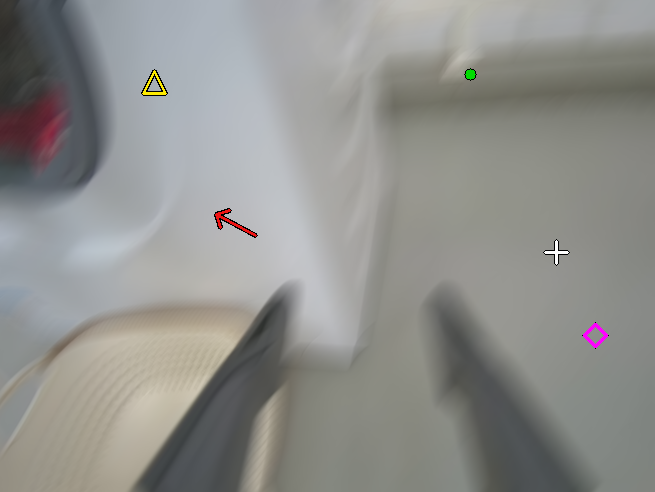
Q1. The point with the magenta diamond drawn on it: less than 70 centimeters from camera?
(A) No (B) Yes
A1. B

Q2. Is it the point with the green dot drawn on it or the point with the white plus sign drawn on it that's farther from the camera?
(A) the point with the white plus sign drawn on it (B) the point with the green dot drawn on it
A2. B

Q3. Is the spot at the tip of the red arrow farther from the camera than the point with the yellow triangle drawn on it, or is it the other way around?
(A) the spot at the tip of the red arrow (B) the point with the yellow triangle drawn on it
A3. A

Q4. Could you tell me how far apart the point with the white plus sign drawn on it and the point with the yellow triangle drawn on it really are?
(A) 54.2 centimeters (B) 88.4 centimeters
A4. A

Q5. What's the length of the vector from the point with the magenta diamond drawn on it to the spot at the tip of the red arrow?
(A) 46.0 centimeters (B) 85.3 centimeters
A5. A

